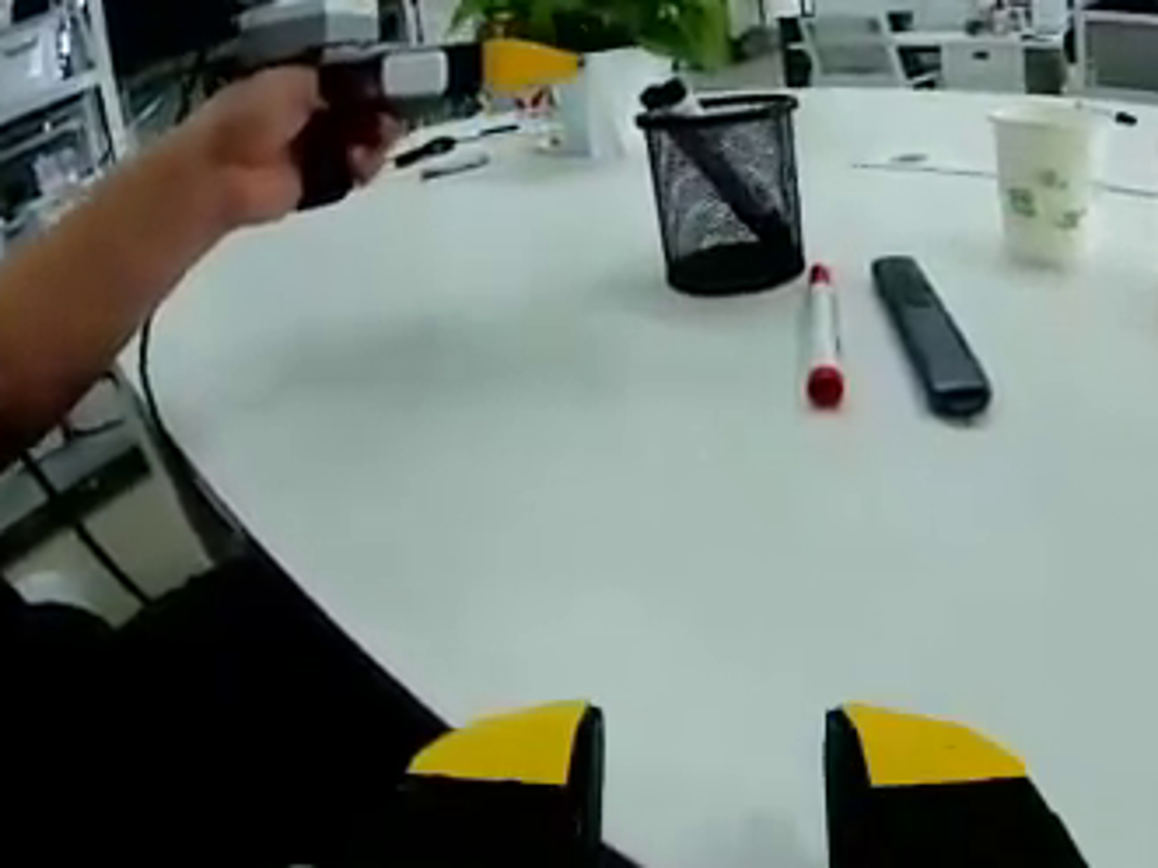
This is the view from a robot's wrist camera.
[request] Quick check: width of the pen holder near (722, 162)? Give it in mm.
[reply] 74
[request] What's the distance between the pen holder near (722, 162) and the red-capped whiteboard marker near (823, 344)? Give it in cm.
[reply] 11.8
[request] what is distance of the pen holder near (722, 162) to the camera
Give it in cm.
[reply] 36.1
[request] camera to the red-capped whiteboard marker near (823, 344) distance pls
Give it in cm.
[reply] 30.3
